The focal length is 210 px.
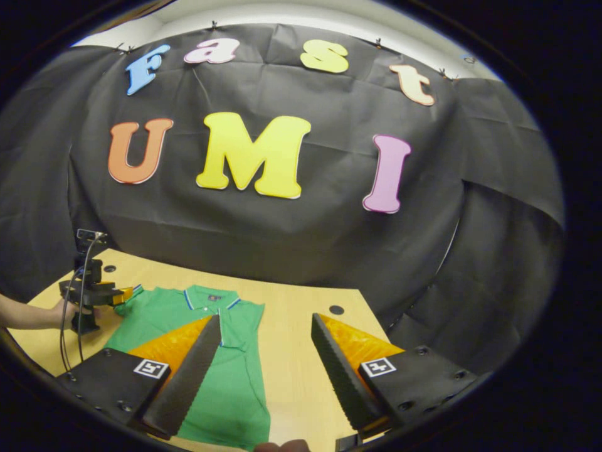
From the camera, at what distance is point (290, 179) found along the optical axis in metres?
0.633

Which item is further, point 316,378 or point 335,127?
point 335,127

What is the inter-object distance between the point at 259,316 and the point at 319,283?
30.9 cm

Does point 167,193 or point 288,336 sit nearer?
point 288,336

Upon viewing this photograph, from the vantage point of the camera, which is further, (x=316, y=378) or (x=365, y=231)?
(x=365, y=231)

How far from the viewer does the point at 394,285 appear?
2.524ft

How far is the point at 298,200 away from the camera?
650mm

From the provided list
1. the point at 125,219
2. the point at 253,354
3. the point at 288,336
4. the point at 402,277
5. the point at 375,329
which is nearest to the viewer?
the point at 253,354

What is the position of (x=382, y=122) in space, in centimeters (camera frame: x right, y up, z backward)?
(33.2, 44.0, -62.2)

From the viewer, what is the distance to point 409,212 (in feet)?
2.250

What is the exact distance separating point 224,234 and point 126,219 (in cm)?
43.2

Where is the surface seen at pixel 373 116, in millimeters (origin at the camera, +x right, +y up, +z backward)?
(298, 463, -618)

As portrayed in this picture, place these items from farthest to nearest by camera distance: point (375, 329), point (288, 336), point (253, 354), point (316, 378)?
1. point (375, 329)
2. point (288, 336)
3. point (253, 354)
4. point (316, 378)

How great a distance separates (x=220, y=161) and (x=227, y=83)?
0.370 metres

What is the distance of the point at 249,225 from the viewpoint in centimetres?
65.3

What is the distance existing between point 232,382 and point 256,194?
0.603 metres

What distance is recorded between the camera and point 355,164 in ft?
2.088

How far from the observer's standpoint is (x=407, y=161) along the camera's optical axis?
635 mm

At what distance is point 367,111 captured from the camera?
614 millimetres

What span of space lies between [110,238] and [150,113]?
2.100 feet

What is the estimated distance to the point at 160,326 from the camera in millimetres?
354

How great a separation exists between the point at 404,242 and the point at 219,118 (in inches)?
33.64

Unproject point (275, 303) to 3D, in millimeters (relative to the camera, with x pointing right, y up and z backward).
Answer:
(-74, -283, -599)
